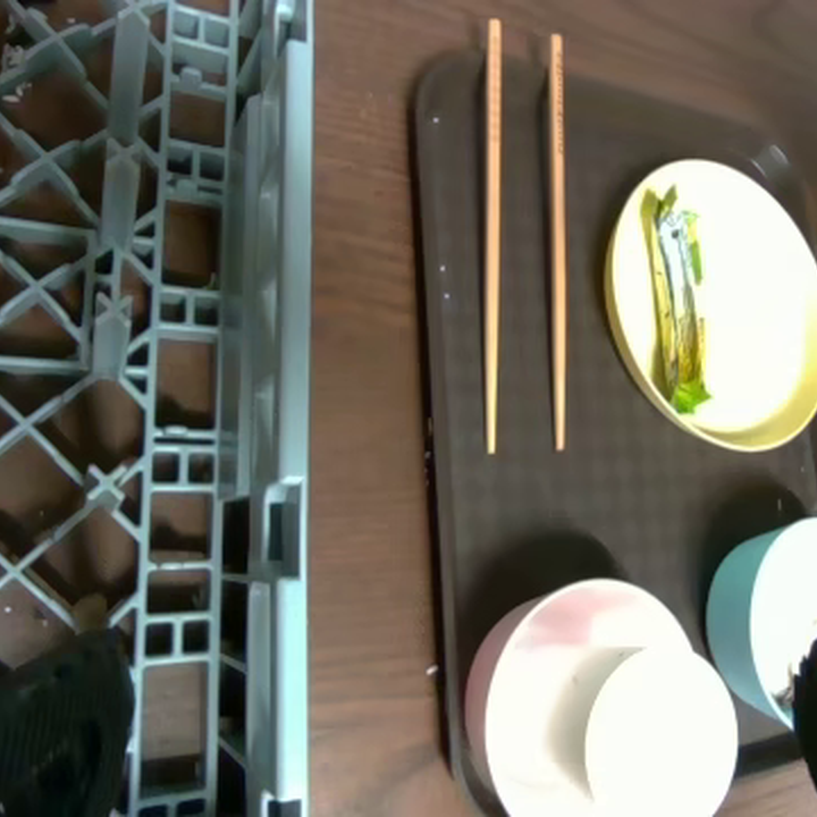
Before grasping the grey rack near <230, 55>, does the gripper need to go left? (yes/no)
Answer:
yes
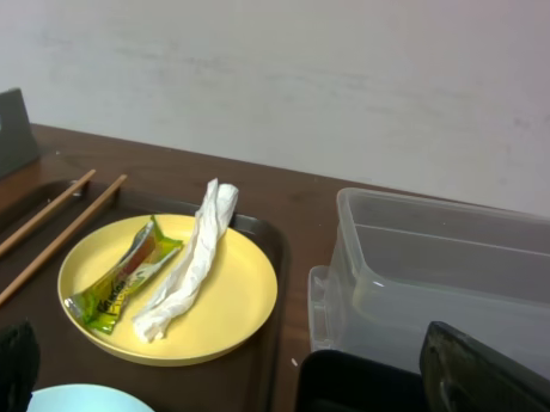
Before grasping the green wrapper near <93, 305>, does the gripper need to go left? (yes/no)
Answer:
yes
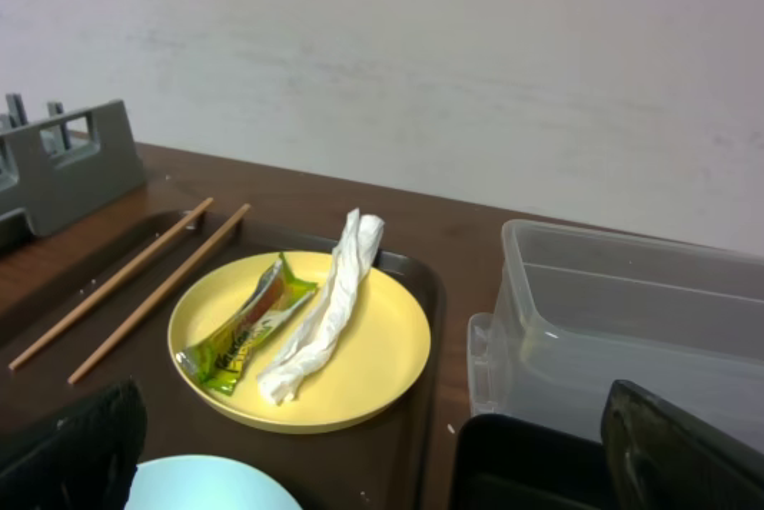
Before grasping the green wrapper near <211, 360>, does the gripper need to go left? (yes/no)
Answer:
yes
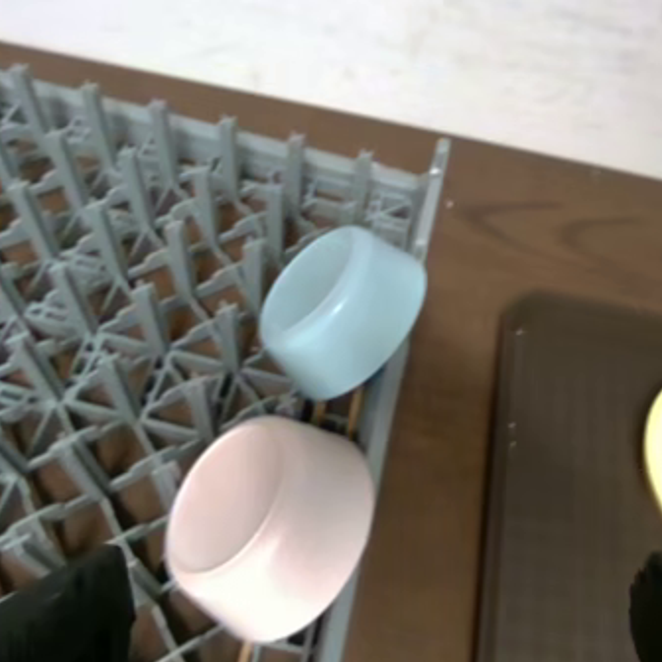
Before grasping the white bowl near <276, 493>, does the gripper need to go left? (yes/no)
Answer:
yes
